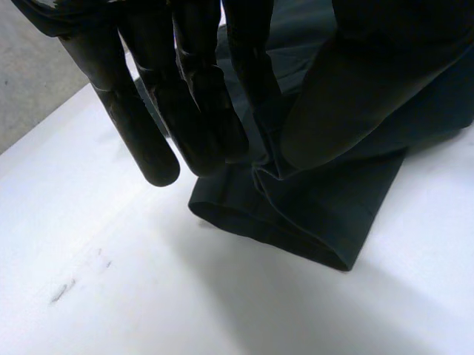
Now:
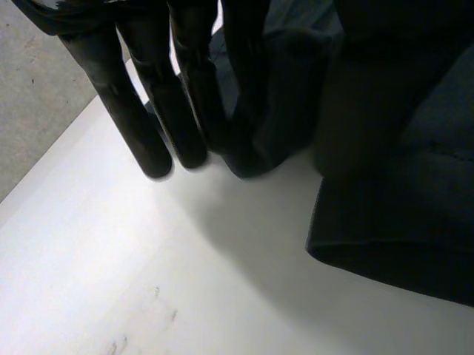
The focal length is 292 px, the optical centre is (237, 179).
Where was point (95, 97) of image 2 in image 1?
[64, 104]
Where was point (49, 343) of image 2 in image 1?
[12, 290]
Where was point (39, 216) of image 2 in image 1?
[3, 202]
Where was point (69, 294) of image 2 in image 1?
[30, 258]
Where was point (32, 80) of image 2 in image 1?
[6, 82]
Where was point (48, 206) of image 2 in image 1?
[12, 195]
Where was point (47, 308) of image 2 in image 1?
[10, 269]
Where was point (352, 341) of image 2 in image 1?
[202, 269]
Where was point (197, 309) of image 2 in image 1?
[124, 260]
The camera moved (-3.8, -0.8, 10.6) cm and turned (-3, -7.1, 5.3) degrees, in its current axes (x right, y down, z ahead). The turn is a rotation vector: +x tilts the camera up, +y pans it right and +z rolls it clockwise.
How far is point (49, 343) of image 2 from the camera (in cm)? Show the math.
Match in image 1: (12, 290)
Lens distortion: small
Corrected for the turn = (12, 290) rotated by (3, 7.1, -5.3) degrees = (77, 282)
Disparity in y = 282 - 343 = -61 px
Pixels from centre = 282 - 179 = 103 px
Depth = (focal length · move down - pixels from centre · move ahead) / disparity = (292 · (-0.8) - 103 · 10.6) / (-61) = (-233.6 - 1091.8) / (-61) = -1325.4 / (-61) = 21.7 cm
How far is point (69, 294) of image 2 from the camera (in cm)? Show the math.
Match in image 1: (30, 258)
Lens distortion: small
Corrected for the turn = (30, 258) rotated by (3, 7.1, -5.3) degrees = (89, 252)
Disparity in y = 252 - 294 = -42 px
Pixels from centre = 252 - 179 = 73 px
Depth = (focal length · move down - pixels from centre · move ahead) / disparity = (292 · (-0.8) - 73 · 10.6) / (-42) = (-233.6 - 773.8) / (-42) = -1007.4 / (-42) = 24.0 cm
